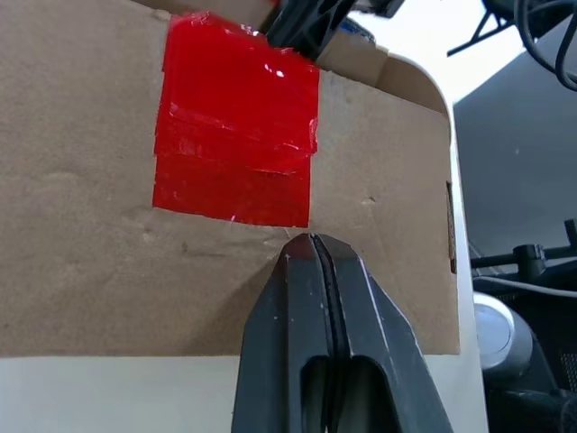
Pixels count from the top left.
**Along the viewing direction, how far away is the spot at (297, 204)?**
about 0.102 m

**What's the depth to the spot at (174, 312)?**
about 0.084 m

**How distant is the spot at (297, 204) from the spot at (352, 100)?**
about 0.043 m

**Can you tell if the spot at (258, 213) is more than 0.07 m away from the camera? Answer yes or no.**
yes

